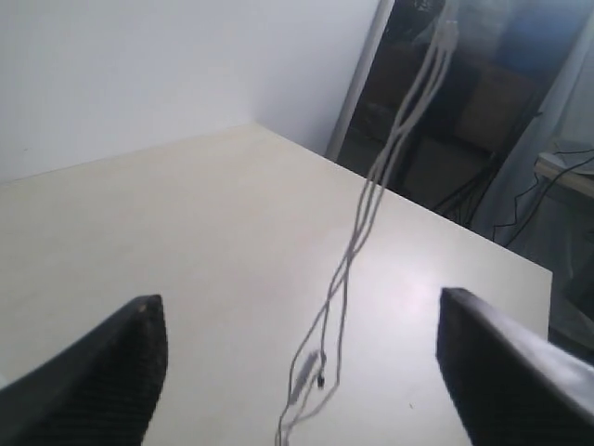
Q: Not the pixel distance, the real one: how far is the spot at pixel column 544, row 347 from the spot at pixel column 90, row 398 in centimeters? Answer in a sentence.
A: That's roughly 8.2 cm.
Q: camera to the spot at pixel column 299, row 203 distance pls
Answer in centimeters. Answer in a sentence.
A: The depth is 80.6 cm.
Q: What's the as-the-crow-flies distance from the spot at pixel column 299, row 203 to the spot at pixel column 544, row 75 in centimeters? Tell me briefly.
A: Best guess: 173.3 cm.
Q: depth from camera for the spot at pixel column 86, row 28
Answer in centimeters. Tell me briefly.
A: Somewhere near 57.4 cm.
